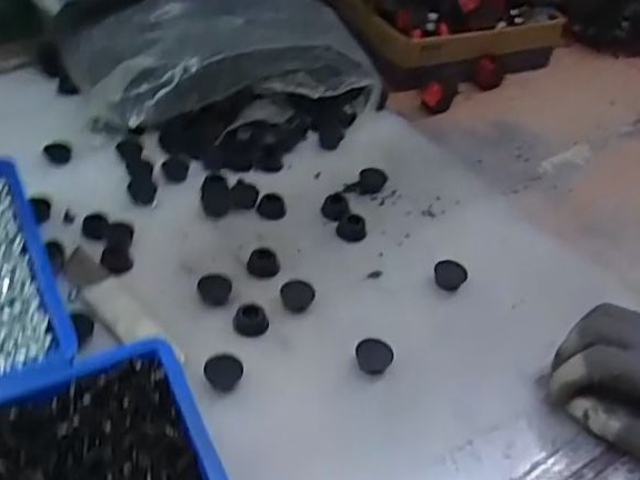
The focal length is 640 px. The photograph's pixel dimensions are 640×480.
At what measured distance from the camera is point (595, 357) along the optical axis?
39.2 centimetres

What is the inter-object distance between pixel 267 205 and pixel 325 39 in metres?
0.17

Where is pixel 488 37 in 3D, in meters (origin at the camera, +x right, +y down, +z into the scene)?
(0.178, -0.215, 0.687)

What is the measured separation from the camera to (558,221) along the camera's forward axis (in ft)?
1.86

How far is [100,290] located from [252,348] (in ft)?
0.38

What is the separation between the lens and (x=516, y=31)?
2.311ft

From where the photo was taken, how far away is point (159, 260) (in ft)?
1.53

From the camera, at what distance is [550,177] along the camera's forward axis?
1.987 ft

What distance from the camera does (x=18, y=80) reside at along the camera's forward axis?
0.59 m

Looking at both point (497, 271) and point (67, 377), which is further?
point (497, 271)

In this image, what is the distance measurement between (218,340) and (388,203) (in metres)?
0.21

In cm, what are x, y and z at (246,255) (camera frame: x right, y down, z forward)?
(-5.6, 1.1, 48.0)

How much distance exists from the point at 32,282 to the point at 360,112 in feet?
1.19

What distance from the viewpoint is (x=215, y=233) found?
496mm

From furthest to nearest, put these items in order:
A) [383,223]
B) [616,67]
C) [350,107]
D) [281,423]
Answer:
[616,67]
[350,107]
[383,223]
[281,423]

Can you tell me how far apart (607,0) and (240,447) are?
2.605 ft

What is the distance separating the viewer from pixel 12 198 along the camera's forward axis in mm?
415

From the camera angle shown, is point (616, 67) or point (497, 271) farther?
point (616, 67)

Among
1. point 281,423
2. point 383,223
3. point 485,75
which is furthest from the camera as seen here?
point 485,75

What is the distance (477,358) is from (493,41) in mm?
391

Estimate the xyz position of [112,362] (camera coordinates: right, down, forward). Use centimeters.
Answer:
(-11.1, 6.6, 33.4)

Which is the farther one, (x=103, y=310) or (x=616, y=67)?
(x=616, y=67)

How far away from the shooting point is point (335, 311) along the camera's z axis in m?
0.45
